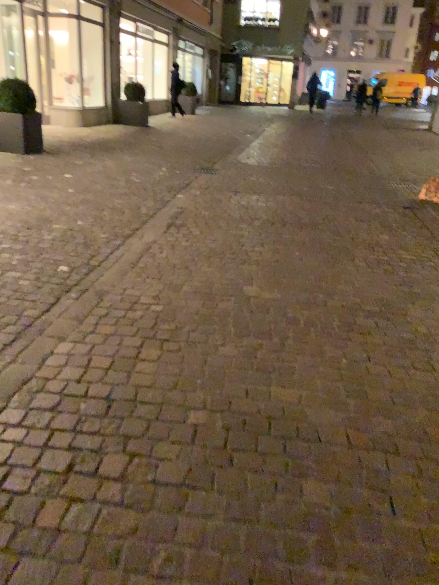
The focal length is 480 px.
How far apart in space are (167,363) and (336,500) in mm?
1043

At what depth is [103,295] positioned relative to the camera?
3.09m

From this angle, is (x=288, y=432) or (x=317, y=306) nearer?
(x=288, y=432)

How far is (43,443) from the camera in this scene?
1818 mm

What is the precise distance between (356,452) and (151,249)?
2.56 metres

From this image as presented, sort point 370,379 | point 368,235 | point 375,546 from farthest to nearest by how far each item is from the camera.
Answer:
1. point 368,235
2. point 370,379
3. point 375,546

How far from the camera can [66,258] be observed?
3672 millimetres

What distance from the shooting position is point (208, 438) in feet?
6.13

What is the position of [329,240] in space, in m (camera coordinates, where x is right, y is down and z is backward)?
(1.03, -0.43, -4.48)

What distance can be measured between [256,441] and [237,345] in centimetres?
76

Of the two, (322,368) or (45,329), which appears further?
(45,329)

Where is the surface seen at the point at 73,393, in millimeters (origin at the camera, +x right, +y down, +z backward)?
(-635, 467, -2113)

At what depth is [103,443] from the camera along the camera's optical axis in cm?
182

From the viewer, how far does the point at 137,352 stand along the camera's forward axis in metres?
2.45

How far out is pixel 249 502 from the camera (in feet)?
5.22

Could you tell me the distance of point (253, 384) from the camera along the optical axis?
2234 millimetres

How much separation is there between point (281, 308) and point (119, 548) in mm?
1861

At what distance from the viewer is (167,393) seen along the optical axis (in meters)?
2.14

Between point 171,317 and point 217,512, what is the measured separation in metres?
1.42

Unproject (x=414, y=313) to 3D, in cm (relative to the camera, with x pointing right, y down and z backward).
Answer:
(126, 17, -312)

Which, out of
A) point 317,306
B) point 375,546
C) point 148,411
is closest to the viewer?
point 375,546

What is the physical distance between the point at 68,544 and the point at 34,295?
6.24ft

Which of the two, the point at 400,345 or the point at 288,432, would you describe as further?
the point at 400,345
